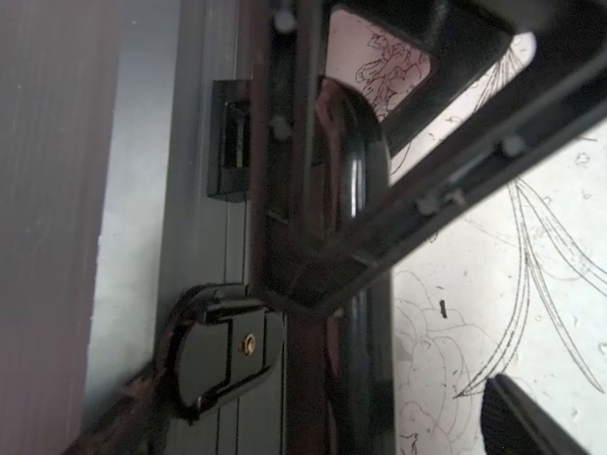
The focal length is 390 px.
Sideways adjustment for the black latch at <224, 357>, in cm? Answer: left: 3 cm
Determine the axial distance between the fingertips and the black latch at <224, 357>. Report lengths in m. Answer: 0.01 m
